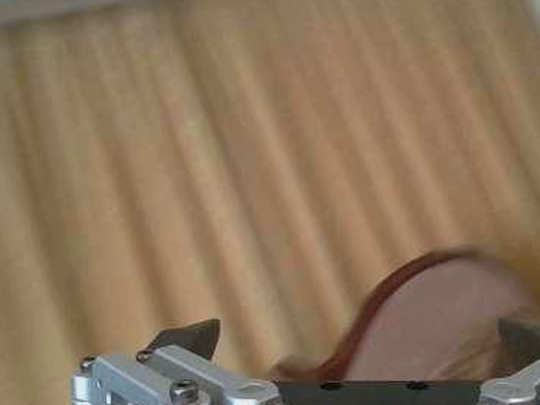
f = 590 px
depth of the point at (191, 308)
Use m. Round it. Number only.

2.1

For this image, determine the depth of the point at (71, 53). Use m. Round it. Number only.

2.2

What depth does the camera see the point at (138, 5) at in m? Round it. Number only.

2.3

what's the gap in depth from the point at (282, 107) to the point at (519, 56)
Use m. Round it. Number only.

0.4

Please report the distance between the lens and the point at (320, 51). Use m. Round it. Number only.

2.5

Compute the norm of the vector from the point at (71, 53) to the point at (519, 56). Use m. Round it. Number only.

2.0

